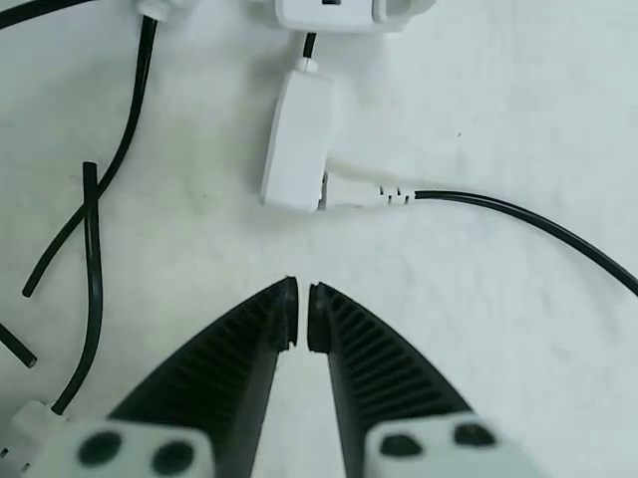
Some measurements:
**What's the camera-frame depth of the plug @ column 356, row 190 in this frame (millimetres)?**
170 mm

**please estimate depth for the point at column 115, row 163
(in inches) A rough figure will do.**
8 in

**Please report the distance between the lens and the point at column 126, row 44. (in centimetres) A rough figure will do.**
18 cm

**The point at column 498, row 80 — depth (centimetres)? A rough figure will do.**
18 cm

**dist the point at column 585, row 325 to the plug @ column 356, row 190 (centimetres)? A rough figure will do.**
12 cm

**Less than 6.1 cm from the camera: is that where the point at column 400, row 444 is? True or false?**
false

